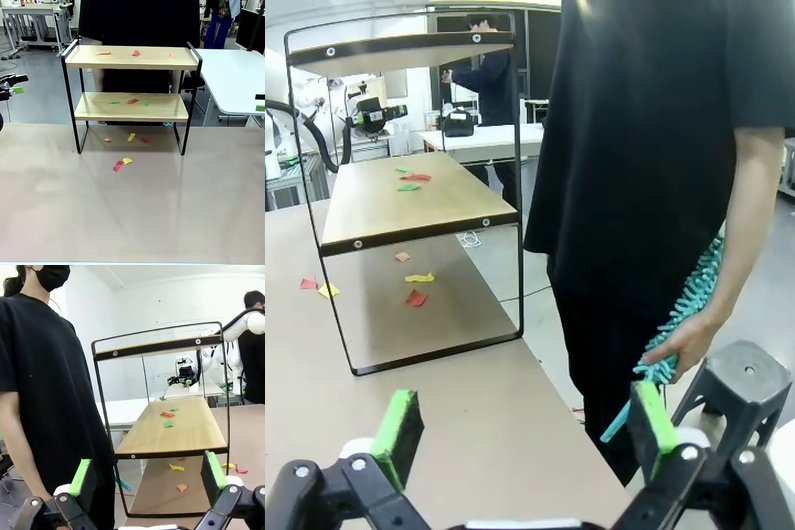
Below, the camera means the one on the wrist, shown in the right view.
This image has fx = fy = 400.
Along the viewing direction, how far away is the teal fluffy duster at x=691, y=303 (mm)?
572 mm.
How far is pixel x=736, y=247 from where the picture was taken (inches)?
19.3 in.
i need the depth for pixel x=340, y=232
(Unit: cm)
39.1 cm.
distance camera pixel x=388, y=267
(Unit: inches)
26.1 in.
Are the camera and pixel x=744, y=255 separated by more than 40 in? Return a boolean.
False
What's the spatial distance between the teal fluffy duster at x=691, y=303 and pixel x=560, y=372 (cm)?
106.5 cm.
